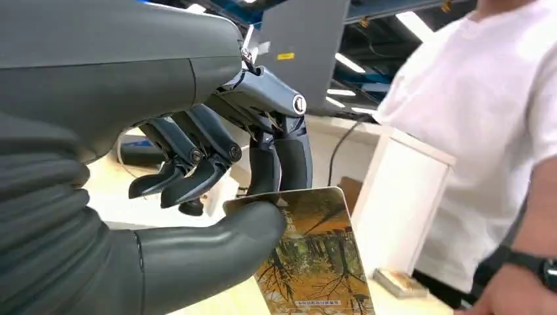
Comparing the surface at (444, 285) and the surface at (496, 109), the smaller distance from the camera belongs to the surface at (496, 109).
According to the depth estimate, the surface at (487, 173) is 54cm from the camera.
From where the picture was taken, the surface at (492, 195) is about 55cm away.
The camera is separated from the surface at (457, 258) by 59cm.
